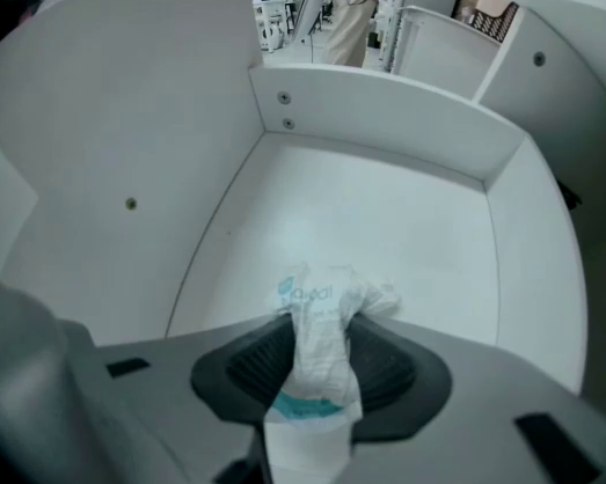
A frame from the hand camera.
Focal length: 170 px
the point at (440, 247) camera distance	13 centimetres
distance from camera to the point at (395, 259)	13 centimetres
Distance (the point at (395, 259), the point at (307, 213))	9 centimetres
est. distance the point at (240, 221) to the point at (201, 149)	7 centimetres
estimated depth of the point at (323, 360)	10 centimetres
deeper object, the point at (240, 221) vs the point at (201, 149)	the point at (240, 221)
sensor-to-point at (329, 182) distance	16 centimetres
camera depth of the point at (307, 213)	15 centimetres
